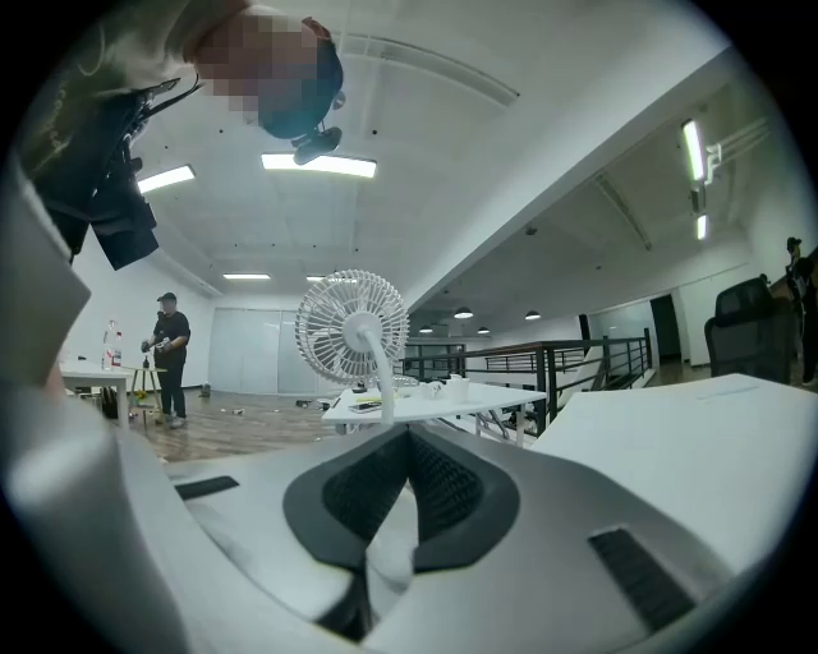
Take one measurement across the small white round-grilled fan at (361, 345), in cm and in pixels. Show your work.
Physical span ≈ 13.2 cm
Opposite edges: (296, 334), (400, 352)
Apparent span = sqrt((400 - 296)^2 + (352 - 334)^2) = 106 px
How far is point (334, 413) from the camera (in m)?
0.519
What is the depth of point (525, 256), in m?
3.835
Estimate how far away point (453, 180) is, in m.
2.353
